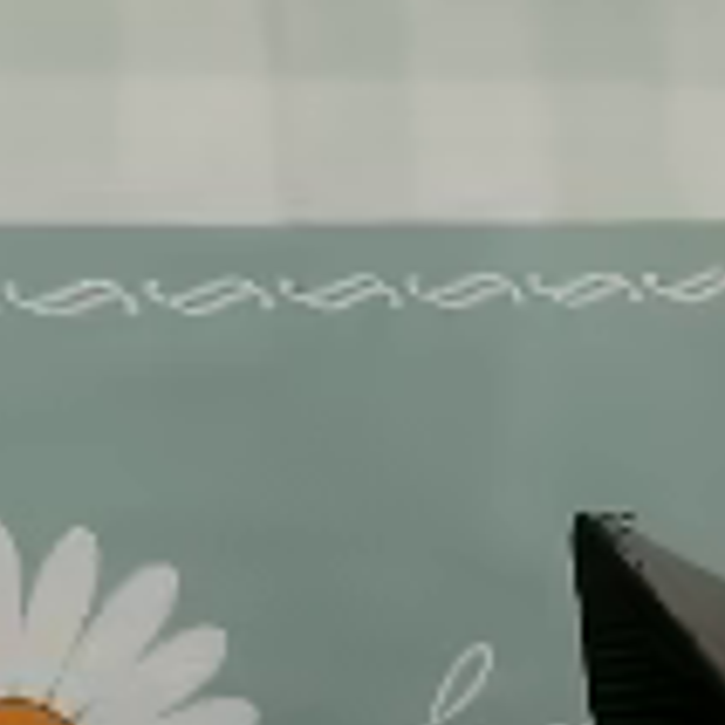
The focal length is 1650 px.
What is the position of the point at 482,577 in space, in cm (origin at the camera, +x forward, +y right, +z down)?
(41.5, 3.0, 5.4)

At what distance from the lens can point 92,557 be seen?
38.1 centimetres

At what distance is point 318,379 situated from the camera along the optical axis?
0.410 metres

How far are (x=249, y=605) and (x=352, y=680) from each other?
0.031 metres

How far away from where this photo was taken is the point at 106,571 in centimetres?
38.1

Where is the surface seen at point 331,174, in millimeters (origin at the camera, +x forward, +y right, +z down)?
(422, -8, -48)

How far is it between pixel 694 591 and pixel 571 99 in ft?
1.172

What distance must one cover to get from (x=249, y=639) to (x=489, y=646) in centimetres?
6.2

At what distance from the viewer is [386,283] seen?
42.1 cm

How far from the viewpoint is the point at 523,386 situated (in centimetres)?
42.9

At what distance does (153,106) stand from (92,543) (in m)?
0.110

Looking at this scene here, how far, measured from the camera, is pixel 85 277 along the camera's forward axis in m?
0.394

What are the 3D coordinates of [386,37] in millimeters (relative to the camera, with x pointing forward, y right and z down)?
(434, 6, -86)

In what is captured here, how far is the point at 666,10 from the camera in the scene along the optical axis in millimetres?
465

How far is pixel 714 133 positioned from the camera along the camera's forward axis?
0.463 meters

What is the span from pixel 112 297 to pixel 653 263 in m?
0.149

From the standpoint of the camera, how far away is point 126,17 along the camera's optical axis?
410 millimetres

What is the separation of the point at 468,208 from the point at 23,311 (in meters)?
0.121
